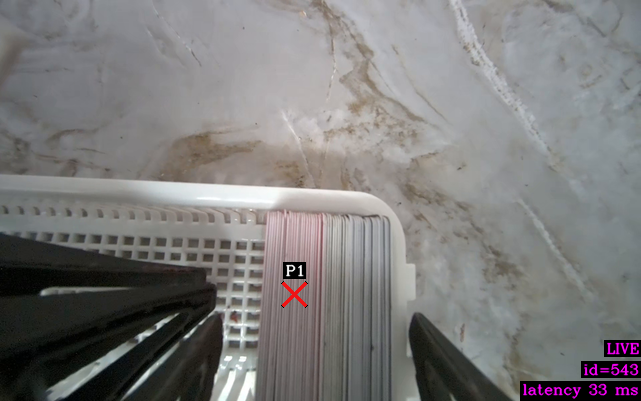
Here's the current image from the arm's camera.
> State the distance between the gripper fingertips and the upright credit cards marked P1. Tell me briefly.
Right now, the upright credit cards marked P1 is 2.7 centimeters from the gripper tips.
